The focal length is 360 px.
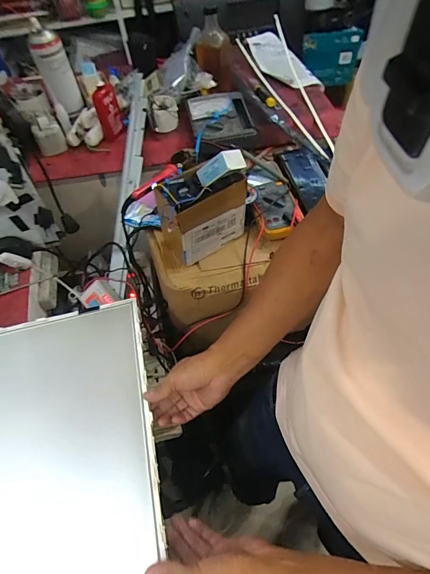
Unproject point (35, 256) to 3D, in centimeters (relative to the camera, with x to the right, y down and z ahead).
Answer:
(-38.4, -6.6, 78.0)

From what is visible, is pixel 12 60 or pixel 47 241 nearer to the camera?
pixel 47 241

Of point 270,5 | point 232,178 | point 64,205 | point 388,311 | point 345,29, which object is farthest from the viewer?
point 345,29

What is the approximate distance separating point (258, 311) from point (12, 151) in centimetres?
46.8

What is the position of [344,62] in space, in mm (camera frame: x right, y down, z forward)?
(587, -1019, 1655)

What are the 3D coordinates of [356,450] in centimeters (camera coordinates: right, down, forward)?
(10.5, 12.2, 27.0)

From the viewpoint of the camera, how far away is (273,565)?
1.150 feet

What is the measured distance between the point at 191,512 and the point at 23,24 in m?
1.922

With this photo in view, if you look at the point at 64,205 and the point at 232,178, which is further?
the point at 64,205

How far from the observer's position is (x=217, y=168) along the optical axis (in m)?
0.568

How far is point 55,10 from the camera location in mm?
1518

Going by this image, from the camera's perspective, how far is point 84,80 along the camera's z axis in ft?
2.905

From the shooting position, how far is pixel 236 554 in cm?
37.3

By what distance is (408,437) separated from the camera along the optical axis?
0.236 meters

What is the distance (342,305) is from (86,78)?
0.868m

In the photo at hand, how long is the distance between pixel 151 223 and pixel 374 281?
51.7 cm

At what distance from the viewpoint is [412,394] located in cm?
23.7

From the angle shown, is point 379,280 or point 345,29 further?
point 345,29

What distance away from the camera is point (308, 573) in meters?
0.334

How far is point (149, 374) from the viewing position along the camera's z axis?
2.315 ft

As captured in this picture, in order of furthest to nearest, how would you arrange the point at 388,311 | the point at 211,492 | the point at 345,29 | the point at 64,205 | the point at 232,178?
the point at 345,29 > the point at 211,492 > the point at 64,205 > the point at 232,178 > the point at 388,311

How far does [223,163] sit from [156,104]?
32.2cm

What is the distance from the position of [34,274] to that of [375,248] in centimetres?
68.0
